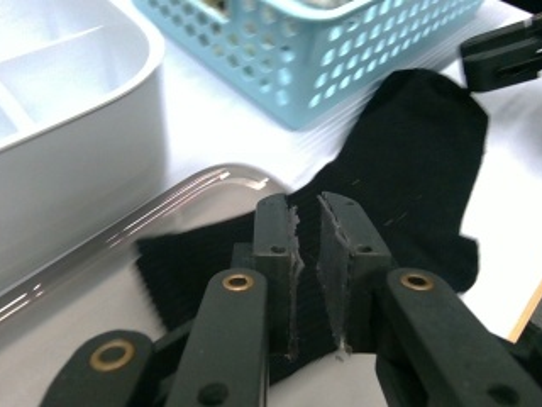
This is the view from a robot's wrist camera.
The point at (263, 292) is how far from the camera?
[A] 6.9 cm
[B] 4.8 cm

A

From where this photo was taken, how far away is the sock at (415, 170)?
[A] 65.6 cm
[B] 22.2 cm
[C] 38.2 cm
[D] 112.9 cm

B

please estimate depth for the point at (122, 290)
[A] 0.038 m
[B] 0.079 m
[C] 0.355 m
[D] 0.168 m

D

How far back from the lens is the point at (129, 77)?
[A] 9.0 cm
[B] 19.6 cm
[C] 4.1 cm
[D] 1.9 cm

B

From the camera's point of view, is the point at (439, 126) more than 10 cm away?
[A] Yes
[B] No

A

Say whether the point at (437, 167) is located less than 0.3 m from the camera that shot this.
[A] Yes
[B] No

A

